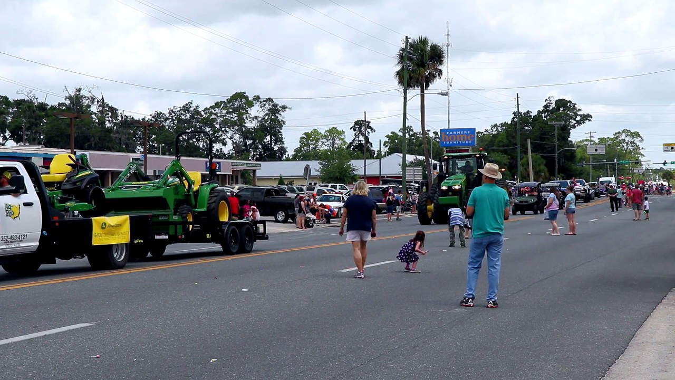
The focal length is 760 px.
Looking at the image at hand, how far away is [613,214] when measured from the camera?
4422 cm

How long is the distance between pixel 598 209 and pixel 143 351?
48.0 meters

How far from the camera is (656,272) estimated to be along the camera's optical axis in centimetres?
1541

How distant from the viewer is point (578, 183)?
71938 mm

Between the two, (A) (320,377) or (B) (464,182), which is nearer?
(A) (320,377)

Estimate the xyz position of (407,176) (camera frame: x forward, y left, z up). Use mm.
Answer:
(68562, -6330, 1266)

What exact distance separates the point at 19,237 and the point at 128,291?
8.30 feet

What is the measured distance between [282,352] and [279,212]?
31.1 m

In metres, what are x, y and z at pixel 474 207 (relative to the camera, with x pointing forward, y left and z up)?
(10.19, -1.84, -0.23)

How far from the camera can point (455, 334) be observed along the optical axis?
8492 mm

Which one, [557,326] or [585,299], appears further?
[585,299]

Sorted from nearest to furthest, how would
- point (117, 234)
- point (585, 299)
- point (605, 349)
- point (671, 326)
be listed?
point (605, 349) < point (671, 326) < point (585, 299) < point (117, 234)

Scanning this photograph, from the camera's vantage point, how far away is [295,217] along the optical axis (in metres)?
38.3

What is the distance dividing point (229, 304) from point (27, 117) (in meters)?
68.0

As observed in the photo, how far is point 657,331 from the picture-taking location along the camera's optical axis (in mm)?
9078

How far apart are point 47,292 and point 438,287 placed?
6.10m

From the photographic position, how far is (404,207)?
167 feet

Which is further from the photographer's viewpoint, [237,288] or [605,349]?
[237,288]

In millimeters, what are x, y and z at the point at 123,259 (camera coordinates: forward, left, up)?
(14867, 4211, -1373)

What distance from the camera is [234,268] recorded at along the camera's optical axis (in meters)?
14.9

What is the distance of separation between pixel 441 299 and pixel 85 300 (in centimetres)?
504

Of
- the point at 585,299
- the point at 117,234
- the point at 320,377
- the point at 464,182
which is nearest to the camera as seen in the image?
the point at 320,377

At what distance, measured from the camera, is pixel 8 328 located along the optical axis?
8383 millimetres
